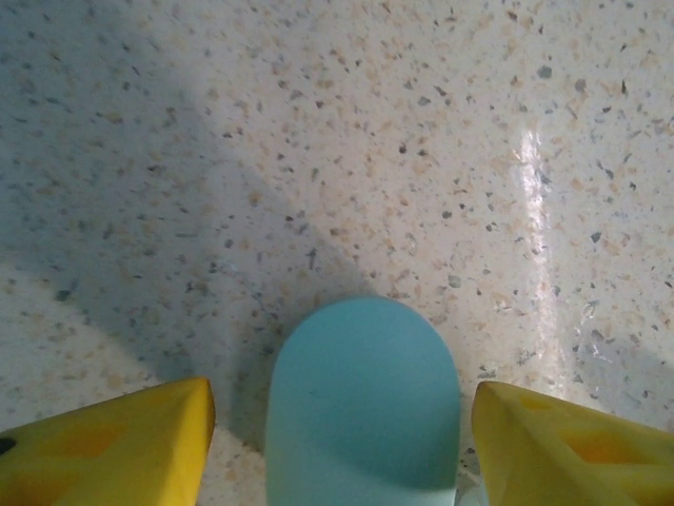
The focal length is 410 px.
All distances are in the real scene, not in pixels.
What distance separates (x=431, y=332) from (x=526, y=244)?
0.143 feet

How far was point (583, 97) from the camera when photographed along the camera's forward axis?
11.0 cm

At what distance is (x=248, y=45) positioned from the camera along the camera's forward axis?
0.368 feet

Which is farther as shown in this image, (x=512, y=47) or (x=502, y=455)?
(x=512, y=47)

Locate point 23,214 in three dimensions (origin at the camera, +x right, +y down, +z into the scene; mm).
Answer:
(-86, -10, 112)

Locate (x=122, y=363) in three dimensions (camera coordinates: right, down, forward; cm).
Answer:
(-5.8, 3.0, 11.0)

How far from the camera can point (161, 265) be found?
0.362 feet

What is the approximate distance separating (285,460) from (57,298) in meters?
0.077

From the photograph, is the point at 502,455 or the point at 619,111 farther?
the point at 619,111

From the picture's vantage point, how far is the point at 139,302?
0.361 ft

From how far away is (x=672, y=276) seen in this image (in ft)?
0.353

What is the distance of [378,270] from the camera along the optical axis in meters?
0.109

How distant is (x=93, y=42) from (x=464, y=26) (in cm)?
10.3

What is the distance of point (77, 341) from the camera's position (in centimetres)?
11.0

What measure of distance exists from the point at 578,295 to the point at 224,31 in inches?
4.72

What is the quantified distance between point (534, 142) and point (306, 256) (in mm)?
68

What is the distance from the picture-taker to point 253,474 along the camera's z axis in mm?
108

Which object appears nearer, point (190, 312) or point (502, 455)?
point (502, 455)

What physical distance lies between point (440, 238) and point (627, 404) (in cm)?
6.6

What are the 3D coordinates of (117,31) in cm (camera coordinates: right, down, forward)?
(-6.1, -6.2, 11.3)

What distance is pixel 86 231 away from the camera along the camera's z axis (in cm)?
11.1
